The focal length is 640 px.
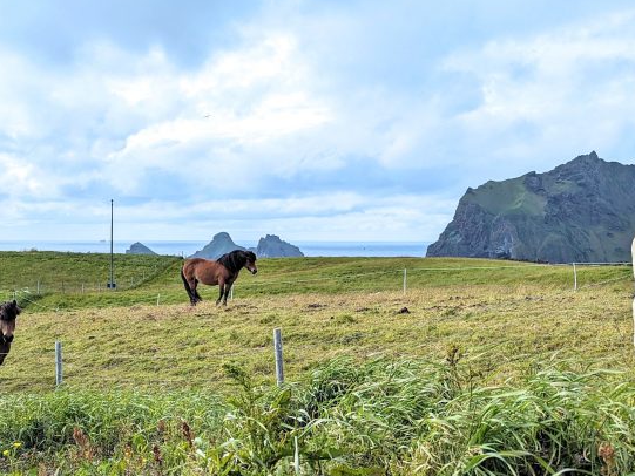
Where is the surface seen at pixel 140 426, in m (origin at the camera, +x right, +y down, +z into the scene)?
(-1.58, 1.70, 5.85)

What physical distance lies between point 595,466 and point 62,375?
10874mm

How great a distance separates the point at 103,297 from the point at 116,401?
85.1 ft

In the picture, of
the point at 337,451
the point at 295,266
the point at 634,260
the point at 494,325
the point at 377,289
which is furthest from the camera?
the point at 295,266

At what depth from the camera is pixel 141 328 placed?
16.7 meters

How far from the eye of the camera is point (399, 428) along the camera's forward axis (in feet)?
11.8

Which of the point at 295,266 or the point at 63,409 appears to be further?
the point at 295,266

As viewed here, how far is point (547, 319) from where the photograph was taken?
11.2 m

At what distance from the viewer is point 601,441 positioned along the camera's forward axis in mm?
2981

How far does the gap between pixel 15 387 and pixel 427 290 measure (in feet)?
50.8

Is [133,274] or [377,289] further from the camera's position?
[133,274]

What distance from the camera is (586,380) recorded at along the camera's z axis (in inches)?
168

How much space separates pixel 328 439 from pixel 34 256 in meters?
53.9

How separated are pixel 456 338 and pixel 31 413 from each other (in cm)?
655

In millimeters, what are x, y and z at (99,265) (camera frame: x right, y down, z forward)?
(-16298, 2171, 50001)

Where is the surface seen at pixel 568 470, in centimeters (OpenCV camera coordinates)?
(113, 105, 275)

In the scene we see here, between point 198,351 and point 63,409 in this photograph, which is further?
point 198,351

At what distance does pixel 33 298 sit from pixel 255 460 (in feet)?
100

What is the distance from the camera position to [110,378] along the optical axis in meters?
11.5

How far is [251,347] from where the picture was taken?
1285 centimetres

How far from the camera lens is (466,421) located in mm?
3190

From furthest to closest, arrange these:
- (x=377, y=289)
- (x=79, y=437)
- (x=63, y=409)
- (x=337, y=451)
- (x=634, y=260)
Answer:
(x=377, y=289) → (x=634, y=260) → (x=63, y=409) → (x=79, y=437) → (x=337, y=451)

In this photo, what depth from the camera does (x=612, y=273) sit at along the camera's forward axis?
24.1 m
